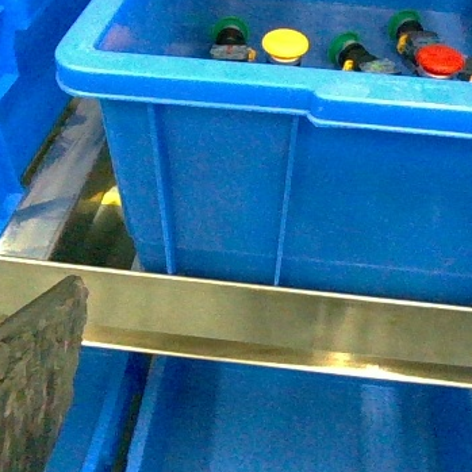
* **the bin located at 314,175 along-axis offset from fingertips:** 0.16 m
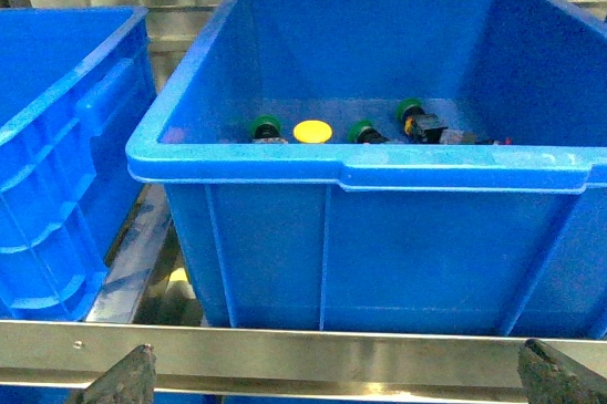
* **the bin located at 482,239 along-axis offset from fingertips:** 0.15 m
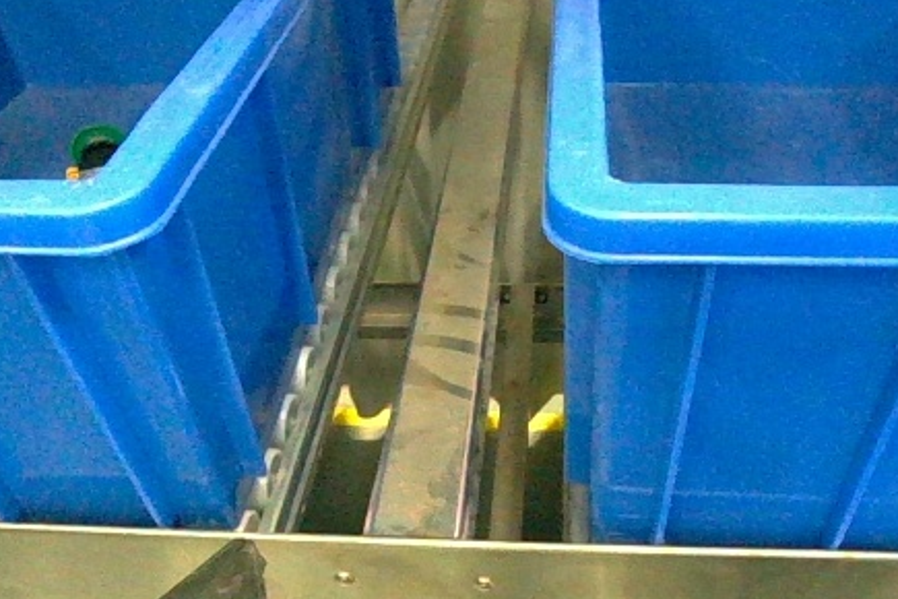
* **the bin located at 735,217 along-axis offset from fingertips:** 0.12 m
